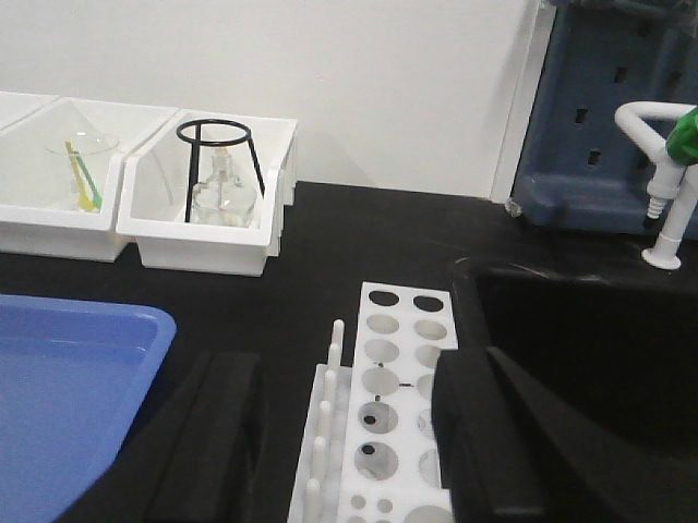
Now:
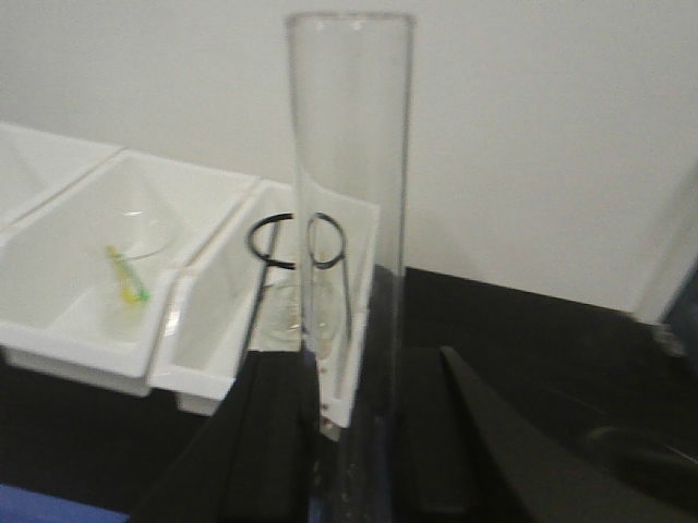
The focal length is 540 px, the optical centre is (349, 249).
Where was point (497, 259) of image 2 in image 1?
[383, 163]
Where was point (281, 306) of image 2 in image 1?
[211, 184]
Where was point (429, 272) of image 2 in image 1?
[332, 183]
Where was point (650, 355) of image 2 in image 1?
[500, 219]
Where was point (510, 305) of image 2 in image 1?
[397, 199]
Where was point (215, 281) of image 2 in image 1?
[156, 168]
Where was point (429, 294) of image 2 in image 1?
[333, 197]
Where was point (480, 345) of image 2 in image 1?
[373, 222]
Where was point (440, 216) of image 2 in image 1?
[334, 131]
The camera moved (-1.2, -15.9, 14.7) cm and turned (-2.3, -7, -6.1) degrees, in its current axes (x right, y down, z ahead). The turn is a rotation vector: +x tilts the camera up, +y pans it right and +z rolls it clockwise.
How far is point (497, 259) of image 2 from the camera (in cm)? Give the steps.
Match in image 1: (383, 163)
Lens distortion: small
Without the rotation = (383, 163) rotated by (2.3, 7, 6.1) degrees = (461, 147)
Shift in y = 147 - 259 = -112 px
Pixels from centre = 147 - 249 = -102 px
Depth = (focal length * move down - pixels from centre * move ahead) / shift = (540 * (-15.9) - (-102) * 14.7) / (-112) = (-8586 - (-1499.4)) / (-112) = -7086.6 / (-112) = 63.3 cm
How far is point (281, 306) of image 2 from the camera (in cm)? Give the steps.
Match in image 1: (211, 184)
Lens distortion: small
Without the rotation = (211, 184) rotated by (2.3, 7, 6.1) degrees = (287, 153)
Shift in y = 153 - 306 = -153 px
Pixels from centre = 153 - 249 = -96 px
Depth = (focal length * move down - pixels from centre * move ahead) / shift = (540 * (-15.9) - (-96) * 14.7) / (-153) = (-8586 - (-1411.2)) / (-153) = -7174.8 / (-153) = 46.9 cm
